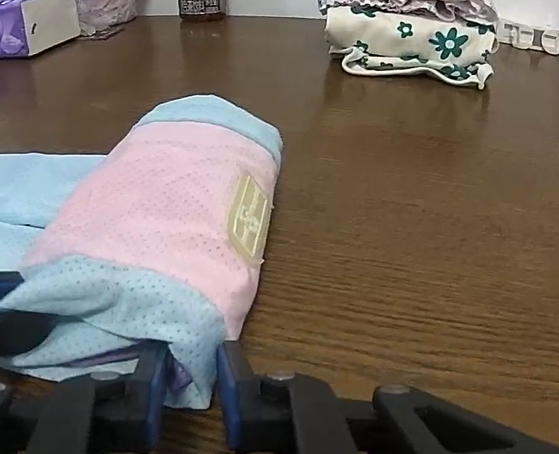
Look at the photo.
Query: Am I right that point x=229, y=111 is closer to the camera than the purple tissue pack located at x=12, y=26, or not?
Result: yes
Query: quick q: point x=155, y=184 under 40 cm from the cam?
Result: yes
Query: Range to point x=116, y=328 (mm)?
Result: Around 163 mm.
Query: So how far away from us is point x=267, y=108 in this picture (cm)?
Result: Somewhere near 38.2 cm.
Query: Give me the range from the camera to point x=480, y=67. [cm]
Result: It's roughly 42.6 cm from the lens.
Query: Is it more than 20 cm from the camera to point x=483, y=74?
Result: yes
